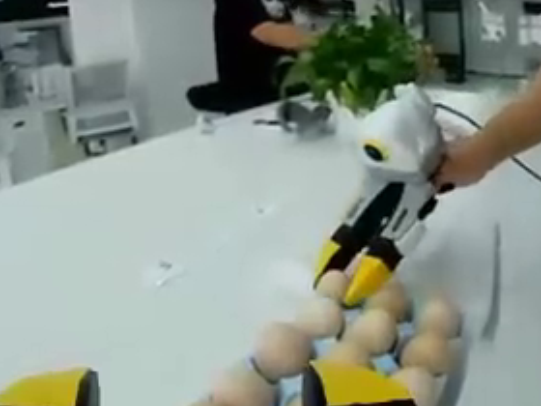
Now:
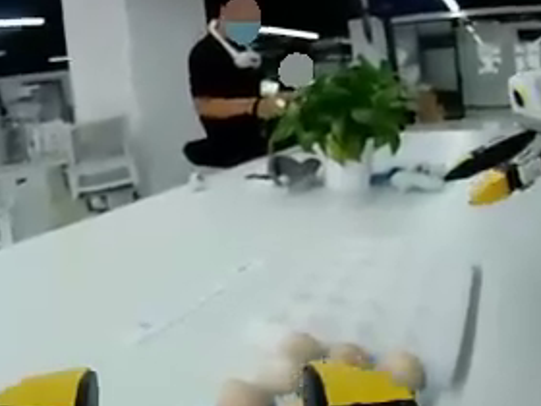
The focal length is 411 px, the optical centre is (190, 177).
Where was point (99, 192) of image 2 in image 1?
[98, 136]
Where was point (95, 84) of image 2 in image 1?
[96, 29]
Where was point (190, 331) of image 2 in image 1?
[210, 273]
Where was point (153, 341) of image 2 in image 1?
[172, 282]
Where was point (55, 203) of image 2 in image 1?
[53, 147]
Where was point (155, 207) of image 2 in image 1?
[159, 151]
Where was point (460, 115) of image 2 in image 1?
[461, 78]
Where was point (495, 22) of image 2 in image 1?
out of view
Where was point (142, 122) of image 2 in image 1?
[142, 67]
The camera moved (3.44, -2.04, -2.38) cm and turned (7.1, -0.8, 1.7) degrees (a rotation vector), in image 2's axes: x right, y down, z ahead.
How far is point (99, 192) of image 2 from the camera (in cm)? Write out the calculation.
Match in image 1: (98, 136)
Lens distortion: small
Corrected for the turn = (98, 136) rotated by (-7.1, 0.8, -1.7) degrees = (104, 190)
Shift in x = 104 - 99 = 5 px, too small to triangulate
Depth ≈ 286.1 cm
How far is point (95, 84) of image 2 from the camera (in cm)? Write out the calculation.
Match in image 1: (96, 29)
Lens distortion: too large to triangulate
Depth ≈ 374.3 cm
